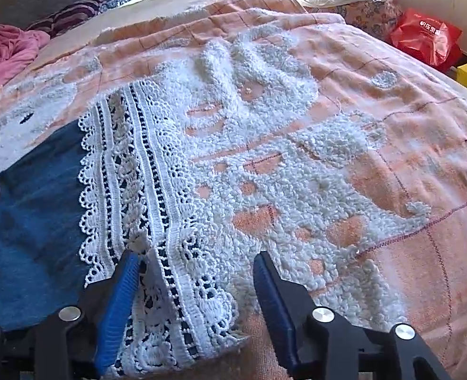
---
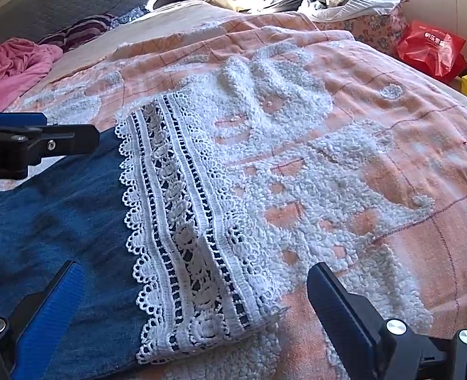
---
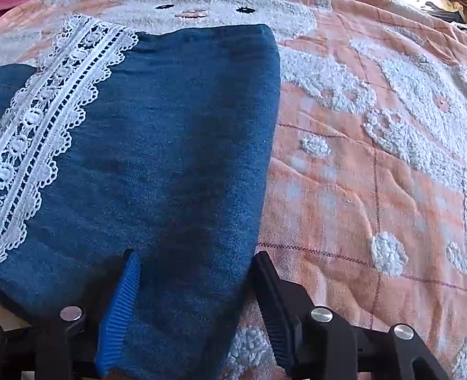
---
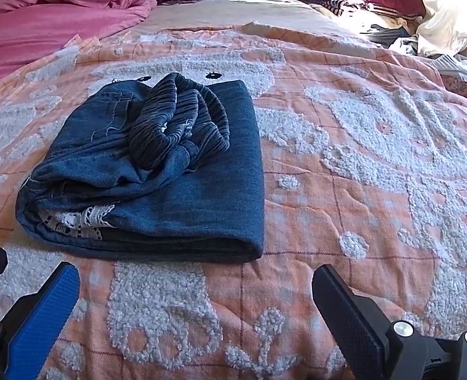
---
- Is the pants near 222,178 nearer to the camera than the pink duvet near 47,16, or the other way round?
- The pants
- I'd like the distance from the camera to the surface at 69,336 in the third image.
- 6.0 centimeters
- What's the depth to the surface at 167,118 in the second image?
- 22.0 centimeters
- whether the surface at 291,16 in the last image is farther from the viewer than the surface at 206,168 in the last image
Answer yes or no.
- Yes
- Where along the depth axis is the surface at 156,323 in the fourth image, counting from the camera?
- 16.3 centimeters
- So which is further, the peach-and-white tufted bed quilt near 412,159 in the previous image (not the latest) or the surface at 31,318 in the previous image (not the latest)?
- The peach-and-white tufted bed quilt near 412,159 in the previous image (not the latest)
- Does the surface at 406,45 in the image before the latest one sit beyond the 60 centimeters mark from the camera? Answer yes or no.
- No
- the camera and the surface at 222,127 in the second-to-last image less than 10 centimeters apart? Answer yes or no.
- No
